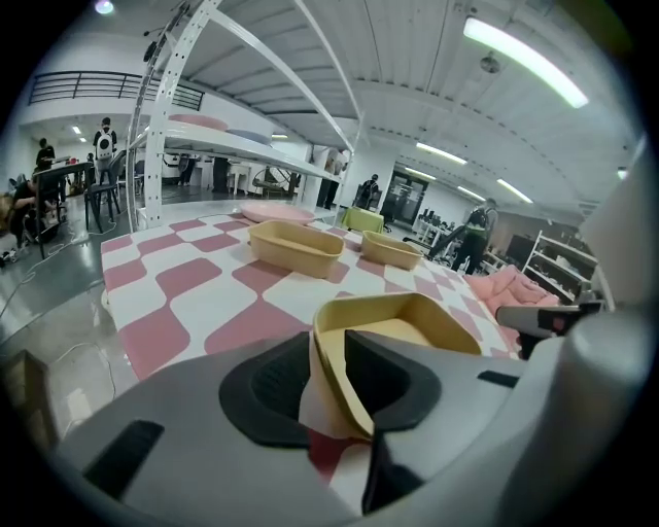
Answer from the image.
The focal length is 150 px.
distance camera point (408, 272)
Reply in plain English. Somewhere near 36.3 cm.
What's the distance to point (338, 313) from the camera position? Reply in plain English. 14.6 cm, roughly.
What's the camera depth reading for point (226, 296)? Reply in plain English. 16.2 cm from the camera.
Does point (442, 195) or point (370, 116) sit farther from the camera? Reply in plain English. Point (442, 195) is further away.
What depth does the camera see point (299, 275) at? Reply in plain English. Estimated at 24.2 cm.
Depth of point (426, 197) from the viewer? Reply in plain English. Close to 483.8 cm.
